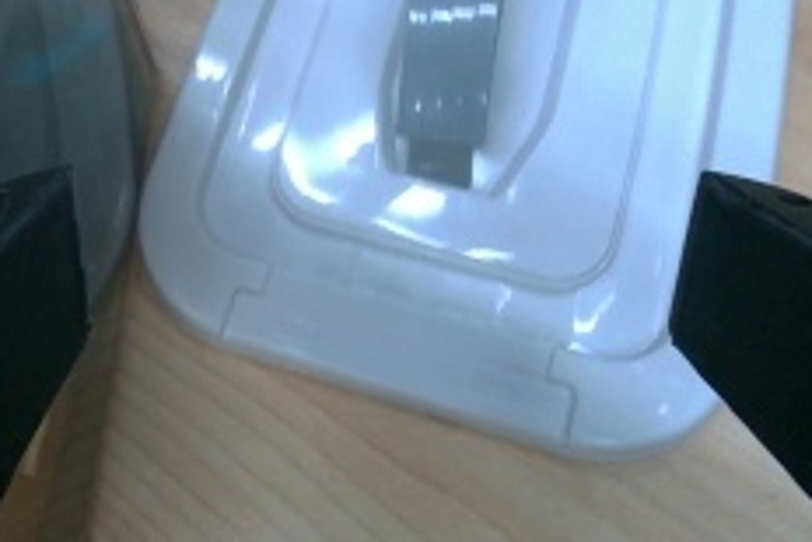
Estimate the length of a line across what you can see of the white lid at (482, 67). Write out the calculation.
Physical size ≈ 17.3 cm
Edge pixels: (222, 3), (775, 139)
Apparent size = √((775 − 222)² + (139 − 3)²) = 569 px
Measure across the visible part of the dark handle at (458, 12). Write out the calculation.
Physical size ≈ 2.5 cm
Edge pixels: (407, 0), (498, 23)
Apparent size = √((498 − 407)² + (23 − 0)²) = 94 px
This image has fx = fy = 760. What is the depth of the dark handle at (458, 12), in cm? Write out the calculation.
Depth = focal length × physical size ÷ apparent size = 760 × 2.5 ÷ 94 = 20.2 cm
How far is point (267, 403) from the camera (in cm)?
20.9
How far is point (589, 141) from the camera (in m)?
0.226
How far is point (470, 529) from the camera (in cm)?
19.1
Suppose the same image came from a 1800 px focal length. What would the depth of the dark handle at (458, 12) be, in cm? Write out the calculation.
Depth = focal length × physical size ÷ apparent size = 1800 × 2.5 ÷ 94 = 47.9 cm
